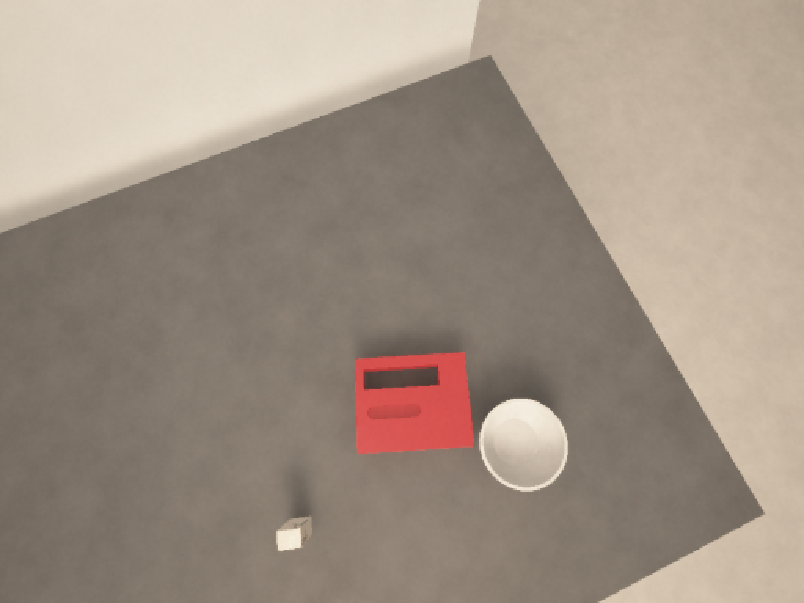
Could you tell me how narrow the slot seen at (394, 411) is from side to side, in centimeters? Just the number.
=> 1.6
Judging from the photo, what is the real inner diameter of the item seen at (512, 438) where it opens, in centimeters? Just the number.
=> 9.2
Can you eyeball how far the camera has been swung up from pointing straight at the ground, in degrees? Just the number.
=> 15
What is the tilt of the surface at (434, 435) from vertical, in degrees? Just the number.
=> 90
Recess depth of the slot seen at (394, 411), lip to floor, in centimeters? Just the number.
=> 0.8
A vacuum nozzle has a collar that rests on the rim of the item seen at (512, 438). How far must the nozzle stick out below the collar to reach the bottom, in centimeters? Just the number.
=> 3.6
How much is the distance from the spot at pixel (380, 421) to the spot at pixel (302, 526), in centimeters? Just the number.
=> 13.7
